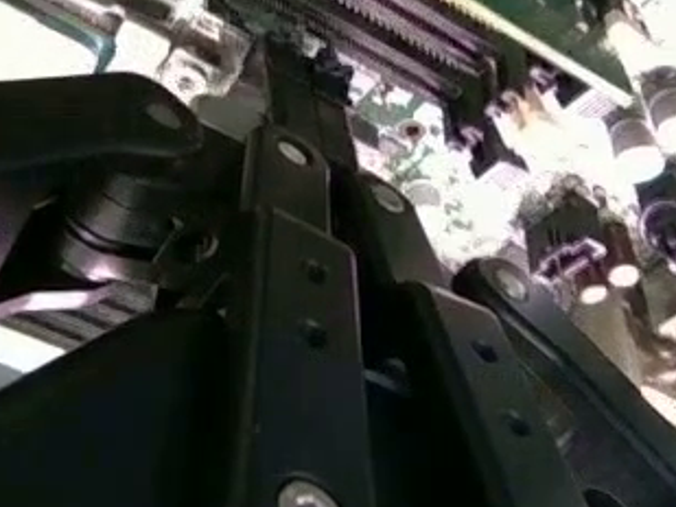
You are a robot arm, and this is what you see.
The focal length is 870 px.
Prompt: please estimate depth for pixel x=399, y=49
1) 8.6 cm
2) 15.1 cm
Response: 2

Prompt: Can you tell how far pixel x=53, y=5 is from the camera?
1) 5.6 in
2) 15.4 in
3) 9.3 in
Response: 1

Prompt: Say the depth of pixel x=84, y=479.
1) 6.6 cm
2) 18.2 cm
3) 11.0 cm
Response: 1

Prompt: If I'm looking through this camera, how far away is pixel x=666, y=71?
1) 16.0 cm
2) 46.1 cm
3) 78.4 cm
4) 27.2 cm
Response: 1

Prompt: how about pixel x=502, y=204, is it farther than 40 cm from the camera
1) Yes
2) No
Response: 2

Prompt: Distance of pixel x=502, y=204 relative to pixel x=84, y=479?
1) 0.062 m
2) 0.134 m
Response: 2

